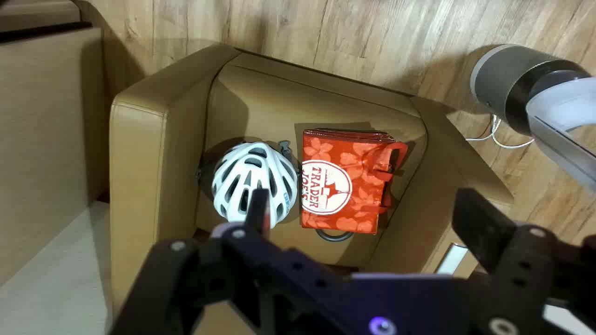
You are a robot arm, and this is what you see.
the spot at (211,46) depth	110.1 cm
the spot at (436,142) / the spot at (468,206) distance	73.5 cm
farther item, the spot at (520,216) vs the spot at (387,269)	the spot at (520,216)
the spot at (436,142) distance to camera	83.3 cm
viewer distance to the spot at (468,206)	14.9 cm
distance camera to the spot at (82,145)	130.1 cm
the spot at (579,77) camera depth	83.3 cm
